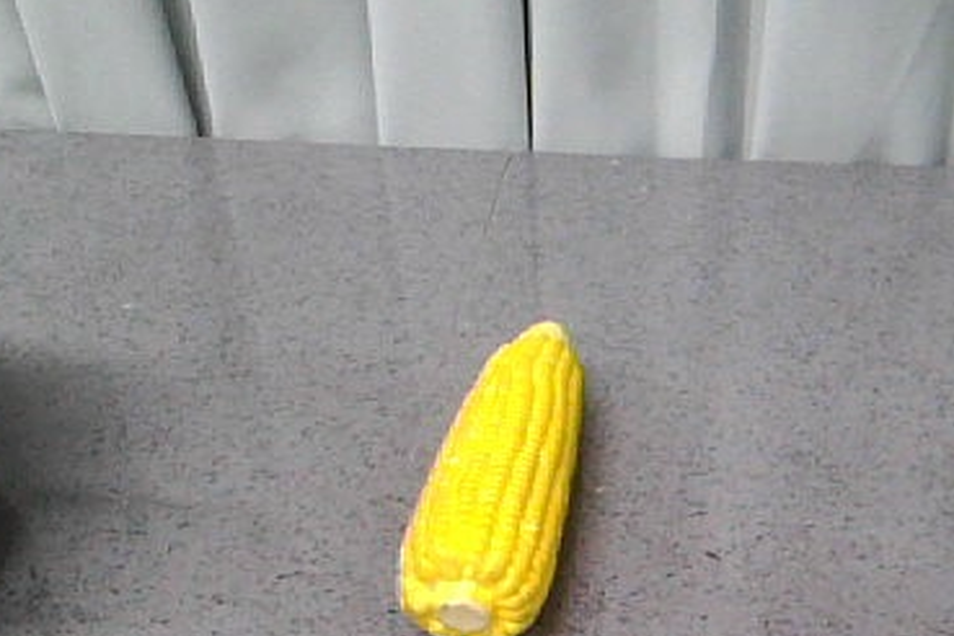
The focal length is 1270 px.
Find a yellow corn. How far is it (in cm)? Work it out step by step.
Location: (484, 531)
Endpoints: (436, 460), (568, 504)
Apparent span = sqrt((568 - 436)**2 + (504 - 460)**2) = 139 px
Physical span ~ 4.8 cm
Depth = focal length * physical span / apparent span = 1270 * 4.8 / 139 = 43.9 cm
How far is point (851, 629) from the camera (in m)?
0.44
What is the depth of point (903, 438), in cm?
52.9
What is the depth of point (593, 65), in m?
0.72
